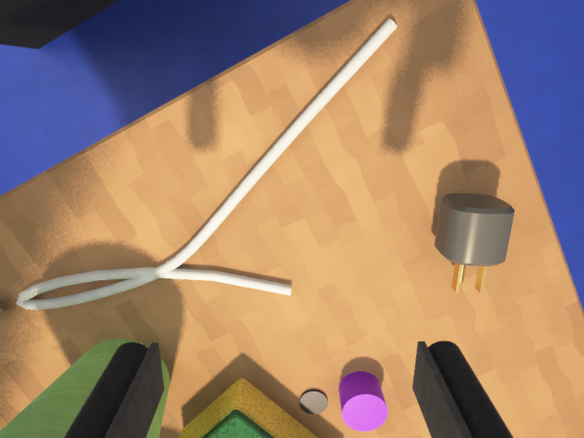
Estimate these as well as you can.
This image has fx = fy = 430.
Distance of the plug from the lens in m? No need to be exact. Tell me briefly.
The range from the camera to the plug is 0.21m.
The coin is the target. How far do I shift sideways and vertically to align in m? No need to be exact. Use a full sentence.
To aim the arm at the coin, jog it 0.02m right and 0.11m down.
TCP to the cylinder, side/vertical/depth components in m? No need to be exact. Use a full sentence.
The displacement from the fingertips to the cylinder in the end-effector frame is 0.04m right, 0.09m down and 0.08m forward.
From the fingertips, how far forward (along the gripper axis) is the cup in m? No need to be exact. Use a full sentence.
To be level with the cup, the gripper must still advance 0.05m.
Measure the gap from the fingertips to the point at <245, 155>. Use m. No need to be exact. Use a full sentence.
The separation between the fingertips and the point at <245, 155> measures 0.12m.
Is my end effector aligned on the plug inside 0.04m?
no
How far do the fingertips need to slide left or right to match up with the cup in m? No need to be exact. Use a full sentence.
The TCP must translate sideways to align with the cup, by 0.10m left.
Which is closer to the hand's fingertips, the point at <88, 250> or the point at <378, 117>? Use a full sentence.
The fingertips lie closer to one of the point at <88, 250> and the point at <378, 117>: the point at <378, 117>.
